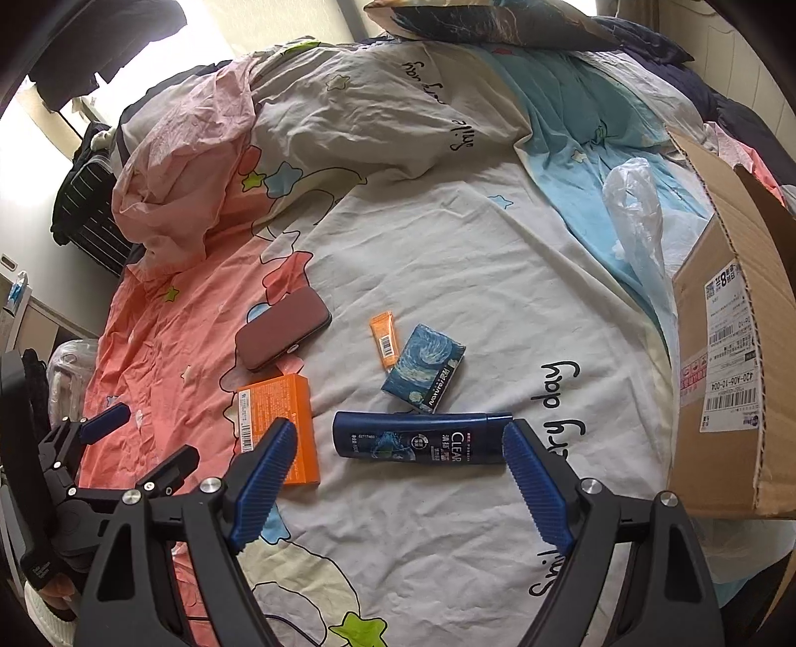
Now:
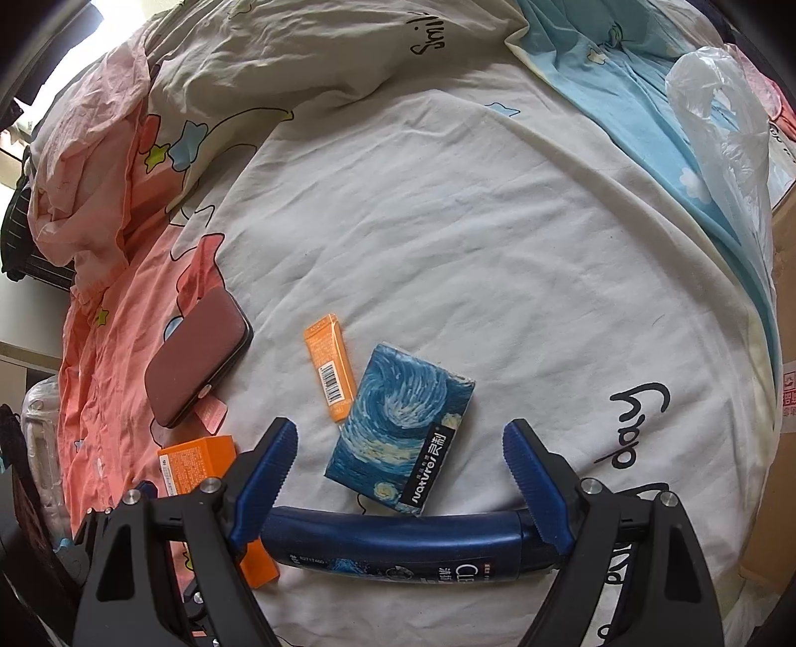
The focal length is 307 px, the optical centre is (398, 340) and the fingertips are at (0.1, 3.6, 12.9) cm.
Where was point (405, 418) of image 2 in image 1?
[430, 359]
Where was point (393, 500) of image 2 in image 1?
[419, 402]
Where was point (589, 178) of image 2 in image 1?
[543, 250]
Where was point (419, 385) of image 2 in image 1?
[438, 344]
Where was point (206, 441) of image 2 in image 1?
[295, 375]
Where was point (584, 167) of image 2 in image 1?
[541, 243]
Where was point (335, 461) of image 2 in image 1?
[389, 380]
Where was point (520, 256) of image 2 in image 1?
[497, 291]
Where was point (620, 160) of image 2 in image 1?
[566, 238]
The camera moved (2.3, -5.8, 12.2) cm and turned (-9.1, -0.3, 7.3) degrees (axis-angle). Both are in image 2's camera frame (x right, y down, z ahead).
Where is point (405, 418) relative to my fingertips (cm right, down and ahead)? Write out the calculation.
Match in image 1: (430, 359)
Lens distortion: small
With the camera's turn undone = (430, 359) rotated by (9.1, 0.3, -7.3) degrees = (431, 306)
Shift in y = 306 - 418 = -112 px
Pixels from centre = 306 - 340 = -34 px
Depth = (focal length × move down - pixels from centre × move ahead) / shift = (307 × (-5.8) - (-34) × 12.2) / (-112) = (-1780.6 - (-414.8)) / (-112) = -1365.8 / (-112) = 12.2 cm
Right of the camera = (x - centre x) × depth / focal length = (405 - 398) × 12.2 / 307 = 0.3 cm
Down from the camera = (y - centre y) × depth / focal length = (418 - 340) × 12.2 / 307 = 3.1 cm
Offset = (right, down, depth) - fingertips = (0.3, 3.1, 12.2) - (0.1, 3.6, 12.9) = (0.2, -0.5, -0.7) cm
If I closed now, would that point be between the fingertips? yes
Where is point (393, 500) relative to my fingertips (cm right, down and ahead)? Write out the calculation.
Match in image 1: (419, 402)
Lens distortion: too large to triangulate
Depth by eye ≈ 11.5 cm
Right of the camera ≈ -0.2 cm
Down from the camera ≈ 6.7 cm
Offset = (right, down, depth) - fingertips = (-0.2, 6.7, 11.5) - (0.1, 3.6, 12.9) = (-0.3, 3.1, -1.4) cm
If I closed now, would that point be between the fingertips? no
